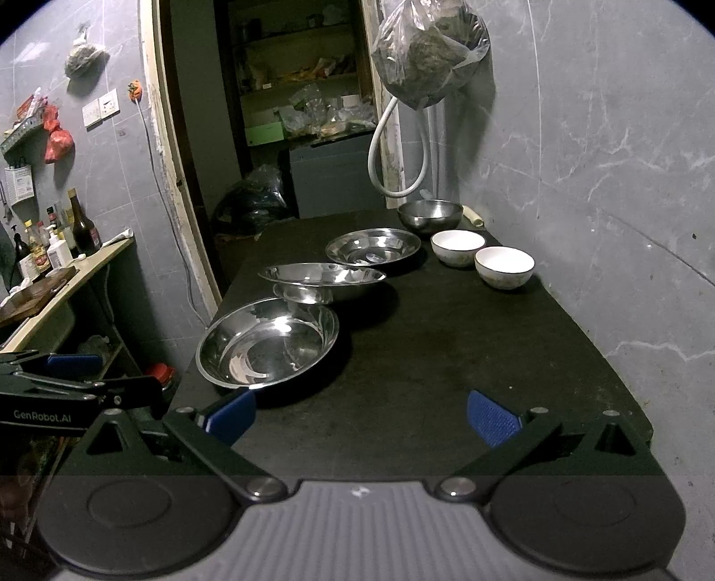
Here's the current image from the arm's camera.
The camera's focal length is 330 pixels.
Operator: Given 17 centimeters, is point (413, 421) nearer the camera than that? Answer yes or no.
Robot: no
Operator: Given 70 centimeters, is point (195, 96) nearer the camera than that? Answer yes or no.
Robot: no
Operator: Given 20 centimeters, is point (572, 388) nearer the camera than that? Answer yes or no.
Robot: no
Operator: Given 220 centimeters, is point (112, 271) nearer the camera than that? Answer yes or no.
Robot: yes
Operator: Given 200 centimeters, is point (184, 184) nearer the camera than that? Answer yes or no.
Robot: yes
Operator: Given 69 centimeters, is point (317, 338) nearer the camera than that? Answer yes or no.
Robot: yes
